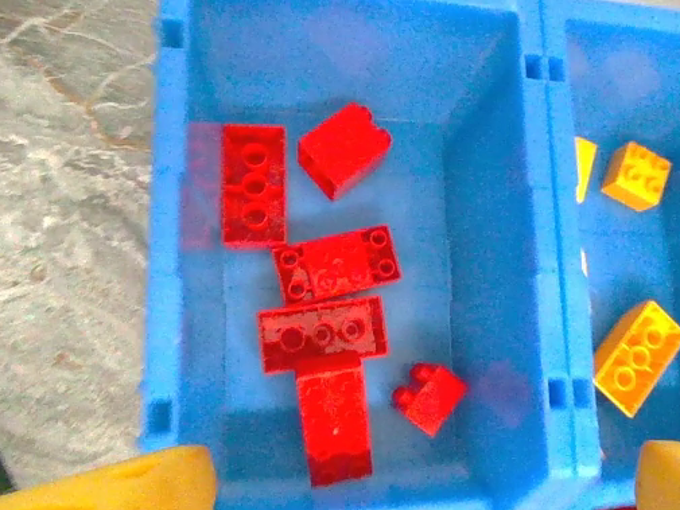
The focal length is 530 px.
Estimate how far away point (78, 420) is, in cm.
26.3
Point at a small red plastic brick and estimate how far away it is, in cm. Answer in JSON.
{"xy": [345, 147], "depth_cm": 28.0}
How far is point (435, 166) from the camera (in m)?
0.323
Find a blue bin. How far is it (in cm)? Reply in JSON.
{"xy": [482, 78], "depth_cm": 26.7}
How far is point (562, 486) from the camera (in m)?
0.207
